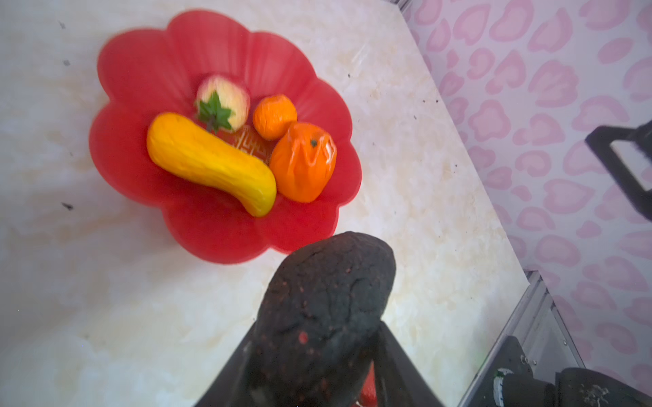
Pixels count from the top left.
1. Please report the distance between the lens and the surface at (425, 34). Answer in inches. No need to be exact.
Roughly 24 inches from the viewpoint.
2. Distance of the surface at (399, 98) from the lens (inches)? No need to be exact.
Somewhere near 18 inches.
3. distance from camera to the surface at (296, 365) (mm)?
Estimated at 66 millimetres.
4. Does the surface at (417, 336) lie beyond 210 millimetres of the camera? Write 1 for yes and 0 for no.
1
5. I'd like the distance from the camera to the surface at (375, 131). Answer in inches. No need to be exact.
That's 16 inches.
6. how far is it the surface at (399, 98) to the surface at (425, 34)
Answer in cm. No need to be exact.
roughly 29 centimetres
